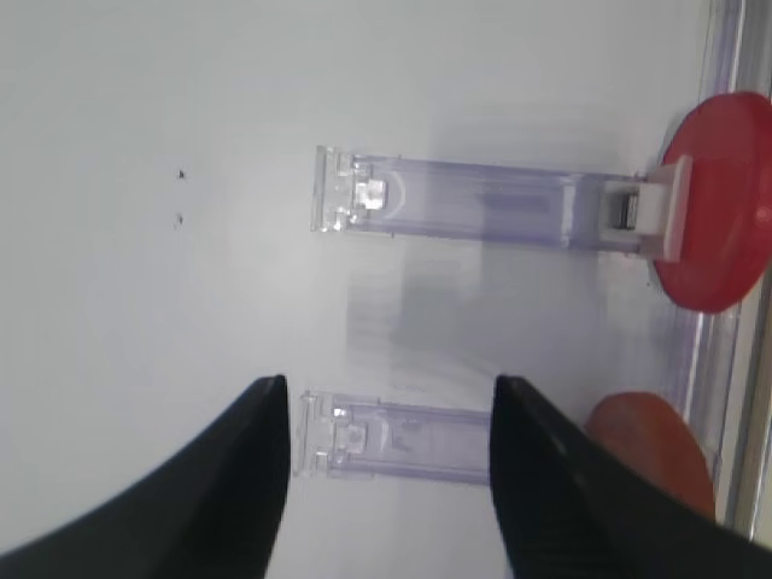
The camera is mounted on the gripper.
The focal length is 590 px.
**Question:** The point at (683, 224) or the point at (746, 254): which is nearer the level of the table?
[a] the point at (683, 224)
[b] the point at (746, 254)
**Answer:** a

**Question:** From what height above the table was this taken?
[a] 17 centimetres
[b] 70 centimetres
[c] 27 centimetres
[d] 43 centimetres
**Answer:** c

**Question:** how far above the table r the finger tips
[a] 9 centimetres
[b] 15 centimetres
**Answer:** b

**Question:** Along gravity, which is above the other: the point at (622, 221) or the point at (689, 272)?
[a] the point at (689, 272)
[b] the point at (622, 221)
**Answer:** a

